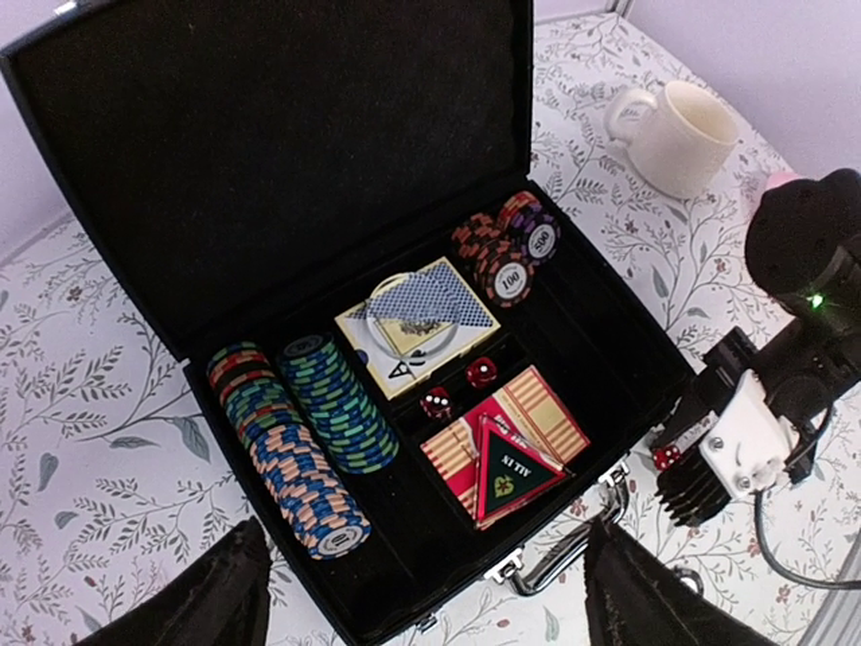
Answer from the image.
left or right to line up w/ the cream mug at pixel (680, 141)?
My answer: right.
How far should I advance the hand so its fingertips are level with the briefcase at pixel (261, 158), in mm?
That'd be 179 mm.
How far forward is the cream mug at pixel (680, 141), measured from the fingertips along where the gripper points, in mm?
The cream mug at pixel (680, 141) is 332 mm ahead.
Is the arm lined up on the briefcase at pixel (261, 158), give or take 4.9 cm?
No
